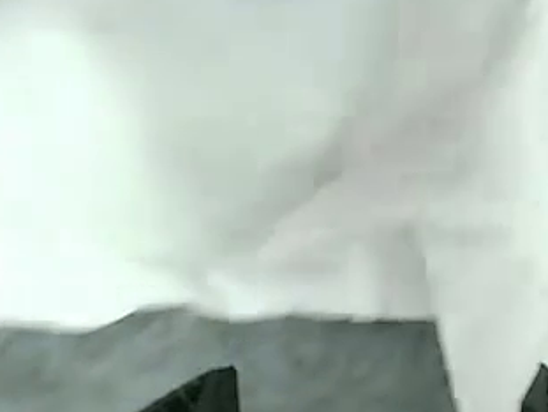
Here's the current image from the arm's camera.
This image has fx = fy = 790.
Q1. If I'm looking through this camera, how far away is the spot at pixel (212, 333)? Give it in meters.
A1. 0.207 m from the camera.

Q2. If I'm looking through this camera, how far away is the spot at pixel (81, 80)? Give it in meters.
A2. 0.202 m from the camera.

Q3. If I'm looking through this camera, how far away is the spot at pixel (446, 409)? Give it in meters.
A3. 0.208 m from the camera.

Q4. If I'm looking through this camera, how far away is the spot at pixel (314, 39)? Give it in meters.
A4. 0.198 m from the camera.

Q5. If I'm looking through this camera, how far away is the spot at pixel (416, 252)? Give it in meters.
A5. 0.203 m from the camera.

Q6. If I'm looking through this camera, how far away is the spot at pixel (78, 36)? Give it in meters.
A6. 0.201 m from the camera.

